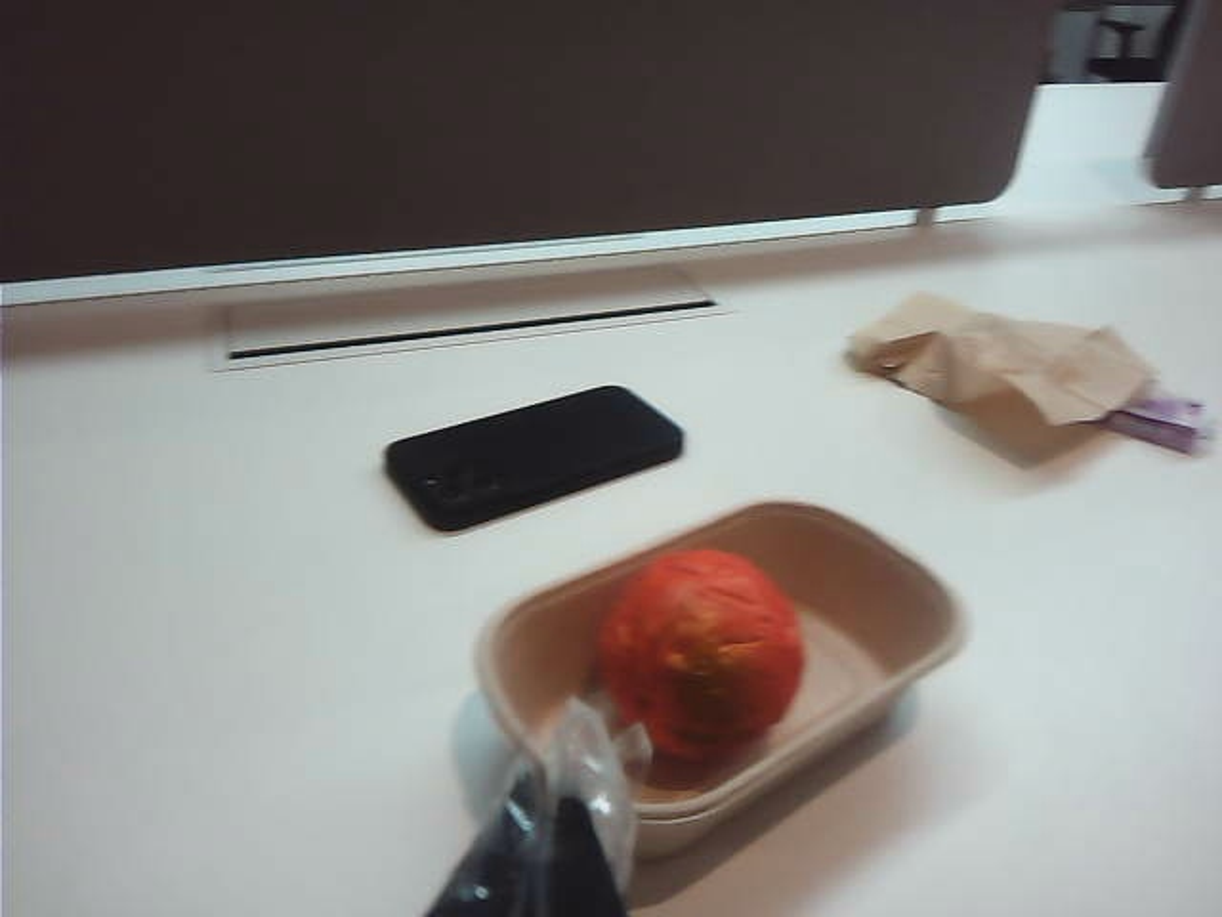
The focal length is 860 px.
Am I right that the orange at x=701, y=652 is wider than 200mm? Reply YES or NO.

NO

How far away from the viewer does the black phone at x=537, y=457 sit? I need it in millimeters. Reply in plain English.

That's 486mm.

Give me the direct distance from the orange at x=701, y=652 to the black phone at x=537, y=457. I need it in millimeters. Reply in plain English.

219mm or so.

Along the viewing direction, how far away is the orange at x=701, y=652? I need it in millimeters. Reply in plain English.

293mm or so.

